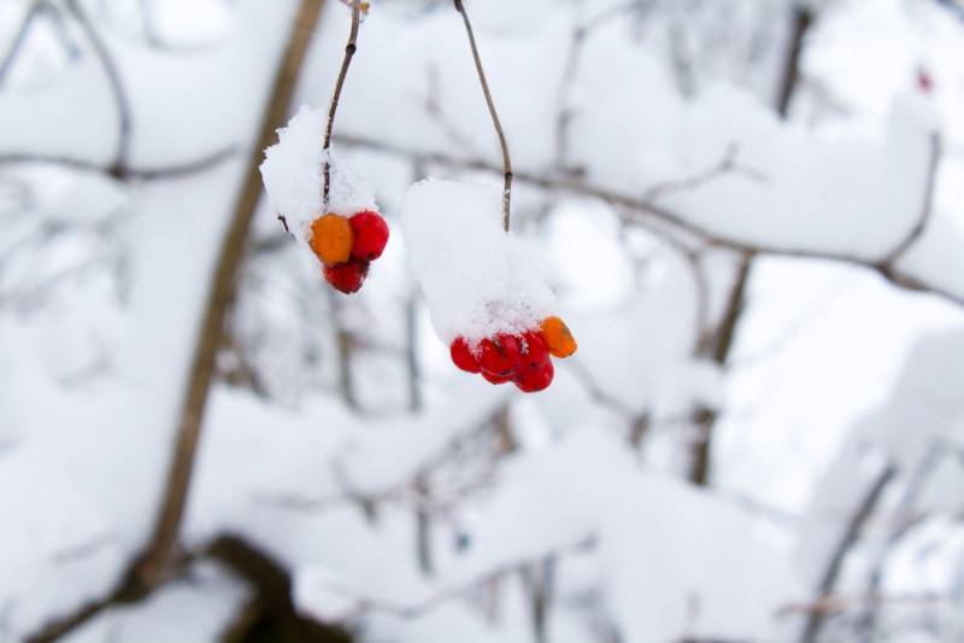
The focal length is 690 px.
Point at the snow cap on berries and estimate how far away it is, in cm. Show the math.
Location: (470, 262)
Edges: (419, 182), (517, 334)
Size in pixels = sqrt((517 - 419)^2 + (334 - 182)^2) = 181 px
Actual size ≈ 3.8 cm
Distance = focal length * actual size / size in pixels = 690 * 3.8 / 181 = 14.5 cm
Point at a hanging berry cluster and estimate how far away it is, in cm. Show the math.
Location: (517, 355)
Edges: (452, 362), (575, 348)
Size in pixels = sqrt((575 - 452)^2 + (362 - 348)^2) = 124 px
Actual size ≈ 2.6 cm
Distance = focal length * actual size / size in pixels = 690 * 2.6 / 124 = 14.5 cm
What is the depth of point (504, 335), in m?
0.14
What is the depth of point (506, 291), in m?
0.14
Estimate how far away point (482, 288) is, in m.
0.14
